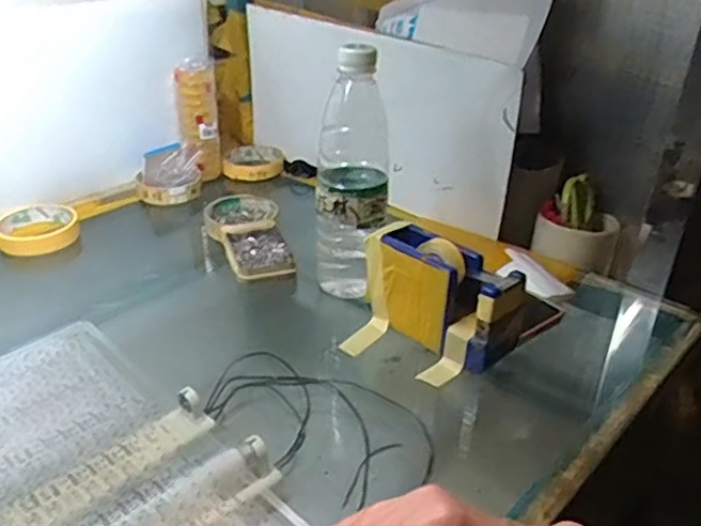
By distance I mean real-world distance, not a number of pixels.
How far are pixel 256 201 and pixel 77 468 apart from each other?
1.399 ft

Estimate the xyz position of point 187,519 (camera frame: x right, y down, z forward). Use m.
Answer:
(-0.101, 0.158, 0.403)

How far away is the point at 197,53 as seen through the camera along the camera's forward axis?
906 mm

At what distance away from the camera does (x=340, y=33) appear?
0.779 meters

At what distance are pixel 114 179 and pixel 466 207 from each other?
56.7cm

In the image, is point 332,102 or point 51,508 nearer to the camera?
point 51,508

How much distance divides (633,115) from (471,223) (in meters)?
0.213

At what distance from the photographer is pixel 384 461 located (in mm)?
684

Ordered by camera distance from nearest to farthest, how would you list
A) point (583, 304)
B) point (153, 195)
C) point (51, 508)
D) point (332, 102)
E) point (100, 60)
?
point (51, 508) < point (332, 102) < point (583, 304) < point (153, 195) < point (100, 60)

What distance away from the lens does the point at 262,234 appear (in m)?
0.735

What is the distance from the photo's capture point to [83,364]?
0.535m

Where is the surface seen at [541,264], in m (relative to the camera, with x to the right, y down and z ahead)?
(0.193, 0.002, 0.680)

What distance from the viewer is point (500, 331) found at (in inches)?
21.31

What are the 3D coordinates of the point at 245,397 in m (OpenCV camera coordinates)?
(-0.118, 0.151, 0.735)

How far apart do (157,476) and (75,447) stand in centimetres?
6.9

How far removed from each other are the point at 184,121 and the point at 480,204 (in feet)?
1.328

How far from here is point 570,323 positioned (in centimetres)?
72.2

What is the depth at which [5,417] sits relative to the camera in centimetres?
47.6

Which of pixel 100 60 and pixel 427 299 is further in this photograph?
pixel 100 60

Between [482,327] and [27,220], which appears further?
[27,220]

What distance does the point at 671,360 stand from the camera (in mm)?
577

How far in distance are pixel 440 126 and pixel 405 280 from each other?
0.229 meters

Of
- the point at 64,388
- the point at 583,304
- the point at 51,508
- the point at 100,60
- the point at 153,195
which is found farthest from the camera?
the point at 100,60
